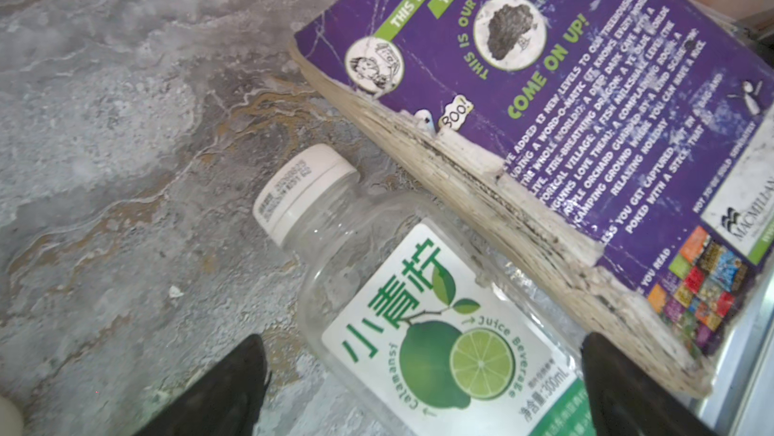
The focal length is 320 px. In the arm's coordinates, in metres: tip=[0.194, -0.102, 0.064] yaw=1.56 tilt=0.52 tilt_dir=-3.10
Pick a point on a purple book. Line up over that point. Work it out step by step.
Purple book: pixel (581, 88)
Going straight down, the gripper lands at: (429, 332)
Error right in the picture ≈ 0.061 m
Error up in the picture ≈ 0.084 m
Picture right, in the arm's axes = (cos(yaw), sin(yaw)) = (cos(1.56), sin(1.56)) = (0.011, 1.000)
Picture up, in the arm's axes = (-sin(yaw), cos(yaw)) = (-1.000, 0.011)
Move = error right × picture right + error up × picture up = 0.061 × (0.011, 1.000) + 0.084 × (-1.000, 0.011) = (-0.083, 0.062) m
New position = tip + move = (0.194, -0.102) + (-0.083, 0.062) = (0.111, -0.040) m
Length of the move = √((-0.083)² + 0.062²) = 0.104 m
Lined up before moving (within 0.02 m)? 0.104 ≥ 0.02, so no
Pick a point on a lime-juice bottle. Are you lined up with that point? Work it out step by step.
Lime-juice bottle: pixel (433, 325)
Going straight down, the gripper lands at: (429, 332)
Error right in the picture ≈ 0.002 m
Error up in the picture ≈ 0.003 m
Picture right, in the arm's axes = (cos(yaw), sin(yaw)) = (cos(1.56), sin(1.56)) = (0.011, 1.000)
Picture up, in the arm's axes = (-sin(yaw), cos(yaw)) = (-1.000, 0.011)
Move = error right × picture right + error up × picture up = 0.002 × (0.011, 1.000) + 0.003 × (-1.000, 0.011) = (-0.003, 0.002) m
New position = tip + move = (0.194, -0.102) + (-0.003, 0.002) = (0.191, -0.100) m
Length of the move = √((-0.003)² + 0.002²) = 0.004 m
Lined up (within 0.02 m)? 0.004 < 0.02, so yes
